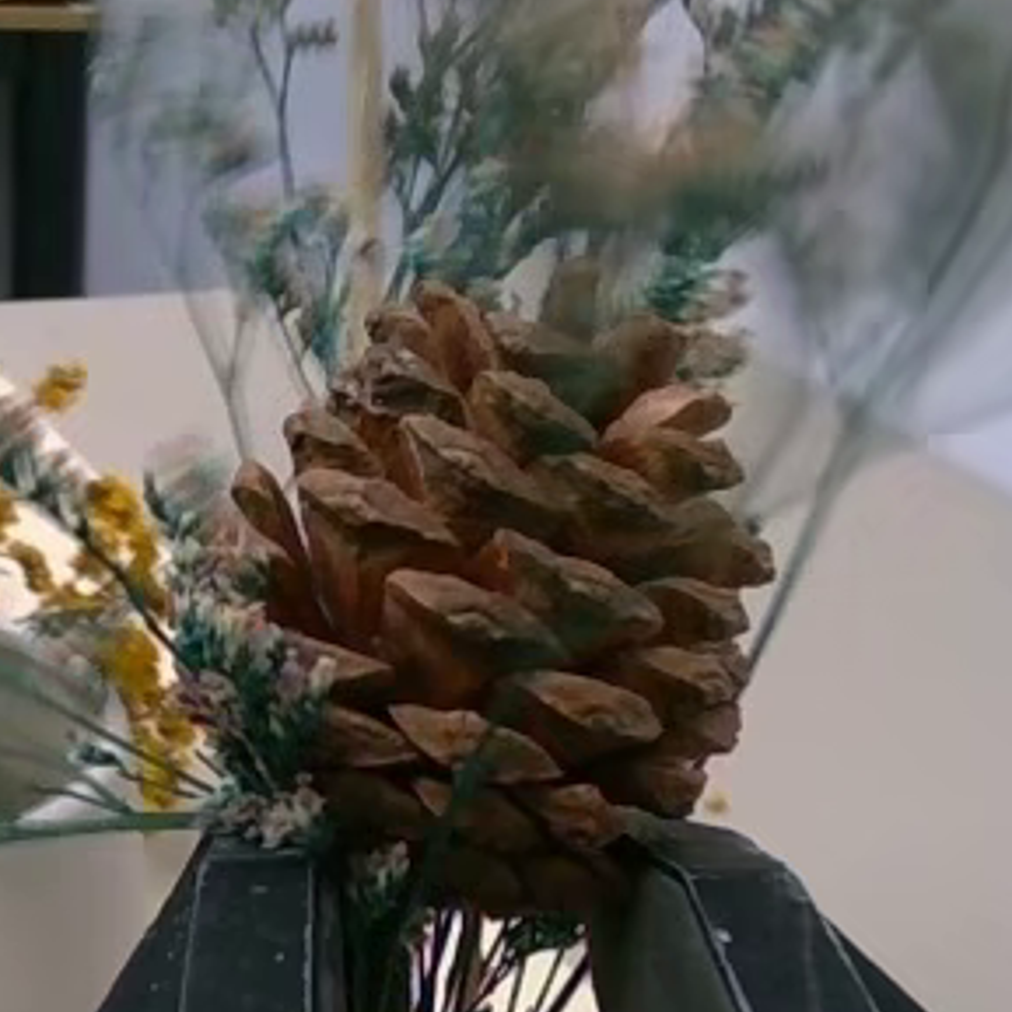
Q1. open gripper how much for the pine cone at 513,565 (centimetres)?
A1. The pine cone at 513,565: about 2.9cm.

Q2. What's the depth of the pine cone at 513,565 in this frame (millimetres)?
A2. 84mm or so.

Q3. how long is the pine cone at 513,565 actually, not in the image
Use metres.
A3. It's about 0.044m long.

